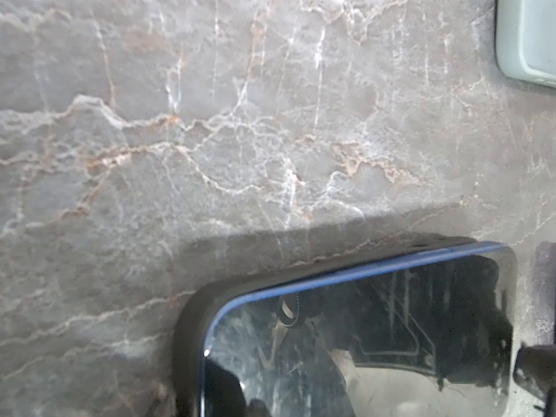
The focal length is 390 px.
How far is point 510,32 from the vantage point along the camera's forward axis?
20.5 cm

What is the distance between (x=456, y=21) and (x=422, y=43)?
0.03 metres

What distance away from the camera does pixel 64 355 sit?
79 mm

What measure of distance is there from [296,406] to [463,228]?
126 millimetres

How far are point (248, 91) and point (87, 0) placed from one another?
0.155ft

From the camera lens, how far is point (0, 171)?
68 mm

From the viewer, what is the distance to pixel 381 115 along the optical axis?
0.498 feet

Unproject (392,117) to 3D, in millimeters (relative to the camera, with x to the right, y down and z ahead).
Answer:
(40, -32, 157)

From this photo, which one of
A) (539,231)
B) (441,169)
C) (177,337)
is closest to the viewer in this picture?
(177,337)

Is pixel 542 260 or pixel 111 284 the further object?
pixel 542 260

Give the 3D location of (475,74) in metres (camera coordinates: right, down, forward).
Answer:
(0.086, -0.058, 0.199)

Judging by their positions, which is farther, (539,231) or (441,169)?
(539,231)

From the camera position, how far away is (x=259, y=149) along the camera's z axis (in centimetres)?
11.4

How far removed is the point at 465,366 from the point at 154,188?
137 millimetres

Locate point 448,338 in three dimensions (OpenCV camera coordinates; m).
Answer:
(0.057, 0.042, 0.155)

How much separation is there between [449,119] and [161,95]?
0.14m

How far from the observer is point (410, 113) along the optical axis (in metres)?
0.17

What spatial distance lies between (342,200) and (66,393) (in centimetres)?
9.8

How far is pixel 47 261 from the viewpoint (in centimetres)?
7.6

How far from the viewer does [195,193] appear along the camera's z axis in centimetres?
10.0

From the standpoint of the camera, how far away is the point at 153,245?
0.09 meters

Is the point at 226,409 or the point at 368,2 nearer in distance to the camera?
the point at 226,409

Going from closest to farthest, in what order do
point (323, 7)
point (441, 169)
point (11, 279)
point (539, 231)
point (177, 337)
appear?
point (11, 279), point (177, 337), point (323, 7), point (441, 169), point (539, 231)
